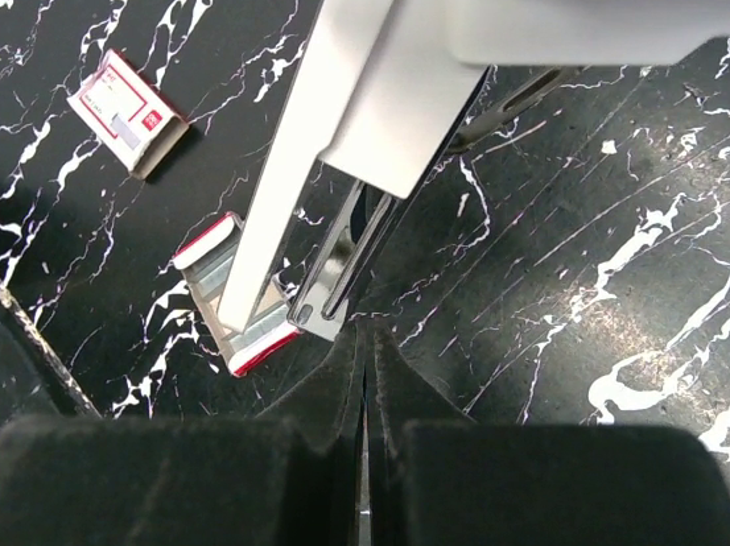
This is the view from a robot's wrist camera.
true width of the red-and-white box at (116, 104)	1.5 in.
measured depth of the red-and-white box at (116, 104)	10.9 in.
